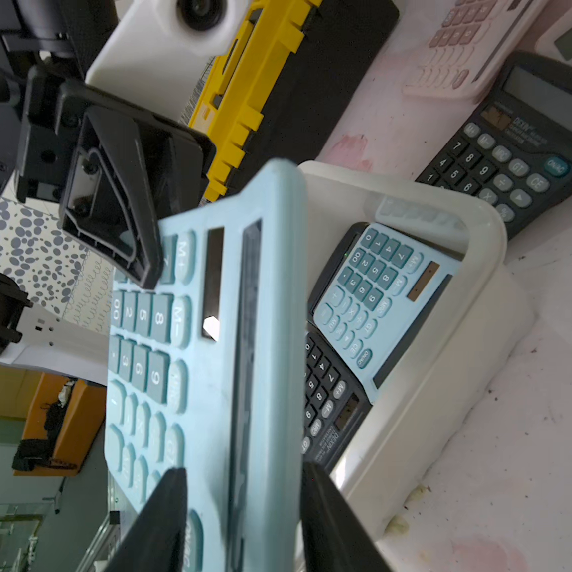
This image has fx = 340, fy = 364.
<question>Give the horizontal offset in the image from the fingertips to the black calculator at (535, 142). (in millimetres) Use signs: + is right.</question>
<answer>236</answer>
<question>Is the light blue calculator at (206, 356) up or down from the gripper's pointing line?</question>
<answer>up</answer>
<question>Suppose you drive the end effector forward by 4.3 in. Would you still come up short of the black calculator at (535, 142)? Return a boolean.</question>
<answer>true</answer>
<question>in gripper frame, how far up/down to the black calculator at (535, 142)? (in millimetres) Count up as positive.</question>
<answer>68</answer>
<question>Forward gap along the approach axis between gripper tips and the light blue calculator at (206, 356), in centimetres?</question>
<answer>2.6</answer>
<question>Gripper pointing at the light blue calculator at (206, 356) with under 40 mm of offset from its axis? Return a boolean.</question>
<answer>true</answer>
